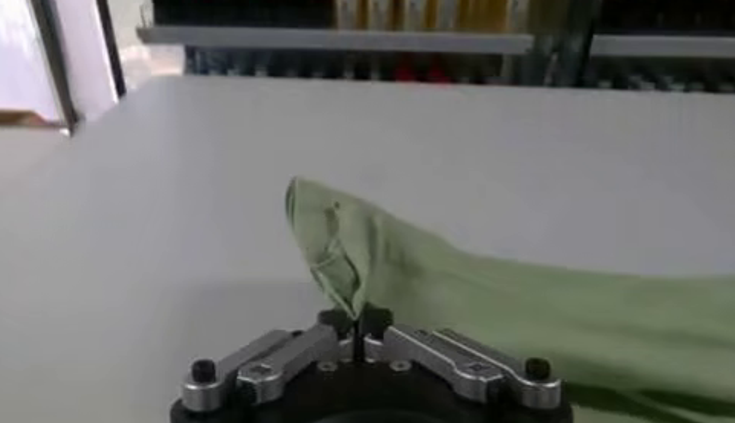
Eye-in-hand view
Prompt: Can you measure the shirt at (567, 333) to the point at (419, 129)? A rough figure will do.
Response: Around 280 mm.

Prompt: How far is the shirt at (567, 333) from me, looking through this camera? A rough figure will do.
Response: The depth is 290 mm.

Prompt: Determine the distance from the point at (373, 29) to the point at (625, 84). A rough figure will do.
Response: roughly 638 mm

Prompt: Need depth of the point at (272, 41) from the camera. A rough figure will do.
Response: Somewhere near 1107 mm.

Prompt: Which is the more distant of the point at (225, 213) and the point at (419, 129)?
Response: The point at (419, 129) is more distant.

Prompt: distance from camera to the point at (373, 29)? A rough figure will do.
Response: It's 1098 mm away.

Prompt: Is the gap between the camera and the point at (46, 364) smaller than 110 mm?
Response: no

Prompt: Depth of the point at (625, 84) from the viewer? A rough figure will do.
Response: It's about 1263 mm away.

